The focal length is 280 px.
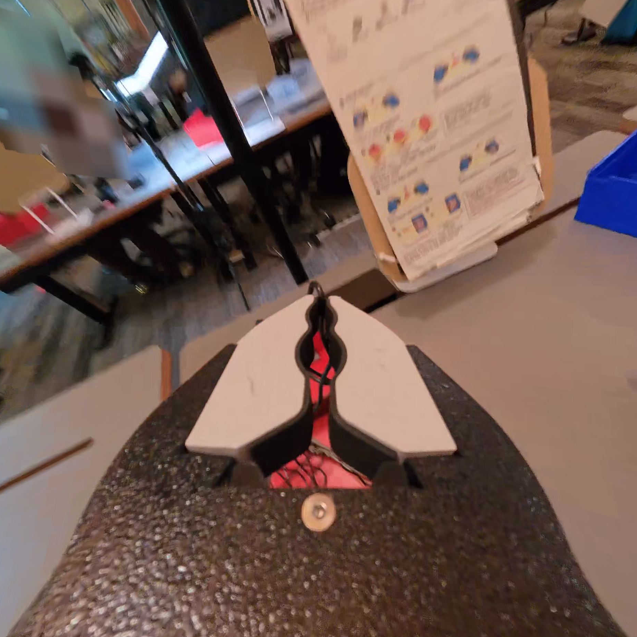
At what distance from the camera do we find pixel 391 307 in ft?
1.906

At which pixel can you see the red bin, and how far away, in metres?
(322, 471), 0.411 metres

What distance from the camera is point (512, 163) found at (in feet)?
1.500

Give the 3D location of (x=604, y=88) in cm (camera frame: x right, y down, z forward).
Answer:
(208.8, -166.9, 203.4)

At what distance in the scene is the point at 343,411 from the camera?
0.071 meters

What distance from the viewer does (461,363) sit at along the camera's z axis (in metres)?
0.469

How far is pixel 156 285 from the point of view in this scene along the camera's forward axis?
2.213 metres

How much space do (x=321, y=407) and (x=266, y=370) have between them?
1.354 feet

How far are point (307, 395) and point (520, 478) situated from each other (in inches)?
1.99

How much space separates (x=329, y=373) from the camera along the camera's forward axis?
524mm

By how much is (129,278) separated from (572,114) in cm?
338.5

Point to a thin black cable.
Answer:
[324, 335]

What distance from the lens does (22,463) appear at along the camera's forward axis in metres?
0.569

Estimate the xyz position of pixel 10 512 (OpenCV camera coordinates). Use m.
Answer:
(-0.565, 0.358, 0.507)

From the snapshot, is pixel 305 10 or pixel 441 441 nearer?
pixel 441 441

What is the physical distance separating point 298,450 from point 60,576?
0.047m

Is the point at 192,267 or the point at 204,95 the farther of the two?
the point at 192,267

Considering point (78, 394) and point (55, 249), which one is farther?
point (55, 249)

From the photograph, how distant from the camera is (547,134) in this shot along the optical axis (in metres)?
0.458
